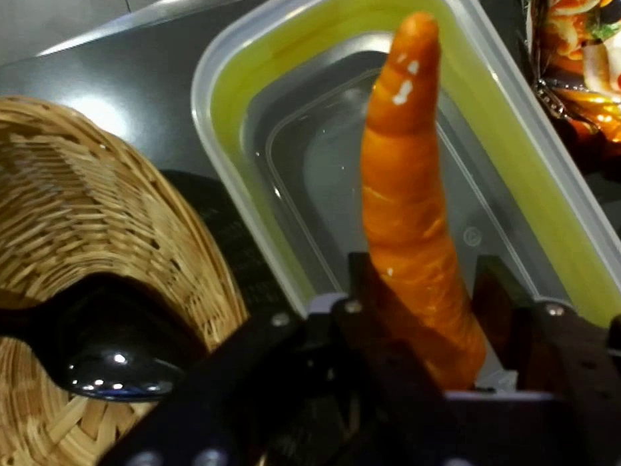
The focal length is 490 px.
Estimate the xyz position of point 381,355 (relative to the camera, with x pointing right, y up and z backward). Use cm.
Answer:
(1.4, -2.5, -9.8)

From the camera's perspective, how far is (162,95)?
0.250 metres

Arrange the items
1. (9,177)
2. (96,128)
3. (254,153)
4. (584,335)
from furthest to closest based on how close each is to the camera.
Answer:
(254,153) > (9,177) > (96,128) > (584,335)

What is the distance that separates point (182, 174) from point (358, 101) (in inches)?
3.73

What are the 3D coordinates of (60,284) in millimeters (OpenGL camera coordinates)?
(-120, -25, -244)

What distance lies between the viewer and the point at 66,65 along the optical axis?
253mm

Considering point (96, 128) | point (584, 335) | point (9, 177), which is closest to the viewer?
point (584, 335)

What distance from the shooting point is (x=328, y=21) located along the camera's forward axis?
21.3 cm

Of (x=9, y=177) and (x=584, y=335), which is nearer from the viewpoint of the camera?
(x=584, y=335)

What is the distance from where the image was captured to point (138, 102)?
0.251 metres

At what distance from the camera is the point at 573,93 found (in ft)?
0.671

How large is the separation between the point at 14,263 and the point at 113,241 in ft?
0.148

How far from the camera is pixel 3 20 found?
115.3cm

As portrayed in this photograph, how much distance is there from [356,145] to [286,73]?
0.048 meters

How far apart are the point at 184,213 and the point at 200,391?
0.315 feet

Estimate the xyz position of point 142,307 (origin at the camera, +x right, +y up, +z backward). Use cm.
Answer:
(-7.6, -3.4, -22.7)

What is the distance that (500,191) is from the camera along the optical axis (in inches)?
9.13

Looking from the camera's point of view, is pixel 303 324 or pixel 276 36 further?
pixel 276 36

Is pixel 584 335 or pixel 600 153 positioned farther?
pixel 600 153

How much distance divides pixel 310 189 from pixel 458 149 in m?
0.076

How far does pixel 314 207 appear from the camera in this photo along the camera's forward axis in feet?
0.798

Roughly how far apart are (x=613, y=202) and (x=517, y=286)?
0.463ft

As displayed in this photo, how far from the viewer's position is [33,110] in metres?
0.174
